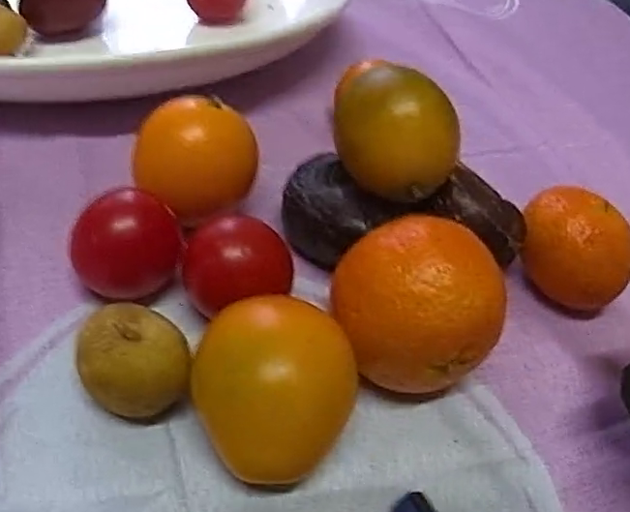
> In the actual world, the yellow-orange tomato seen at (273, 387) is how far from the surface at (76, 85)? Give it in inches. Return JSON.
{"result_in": 5.2}
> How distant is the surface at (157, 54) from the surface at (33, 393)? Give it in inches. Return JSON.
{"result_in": 4.6}
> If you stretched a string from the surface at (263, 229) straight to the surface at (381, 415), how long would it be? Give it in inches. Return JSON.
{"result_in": 2.2}
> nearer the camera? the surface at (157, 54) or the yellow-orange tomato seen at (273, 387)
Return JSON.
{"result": "yellow-orange tomato seen at (273, 387)"}
